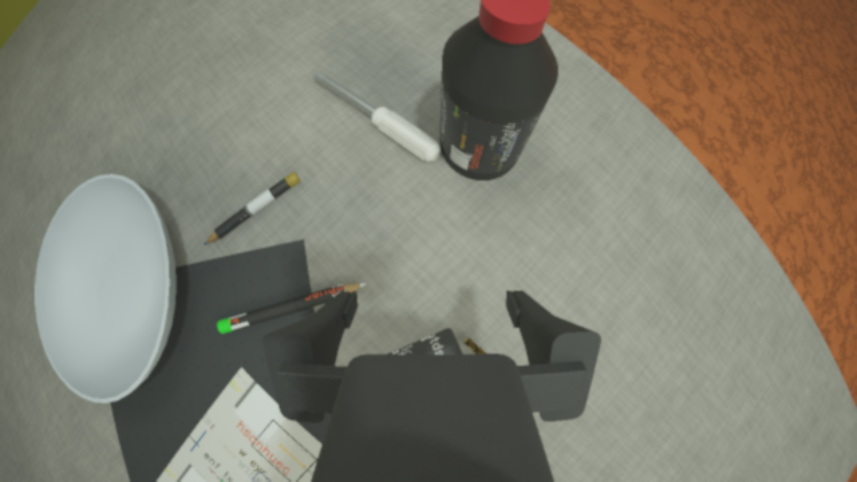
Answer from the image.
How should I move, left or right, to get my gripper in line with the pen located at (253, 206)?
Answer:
left
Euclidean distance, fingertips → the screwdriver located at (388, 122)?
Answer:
approx. 15.5 centimeters
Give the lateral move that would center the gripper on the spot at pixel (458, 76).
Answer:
1.3 centimeters to the right
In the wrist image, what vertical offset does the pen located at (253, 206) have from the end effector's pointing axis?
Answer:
2.0 centimeters up
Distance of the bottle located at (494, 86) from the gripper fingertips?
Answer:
approx. 10.3 centimeters
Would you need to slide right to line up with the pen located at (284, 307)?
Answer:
no
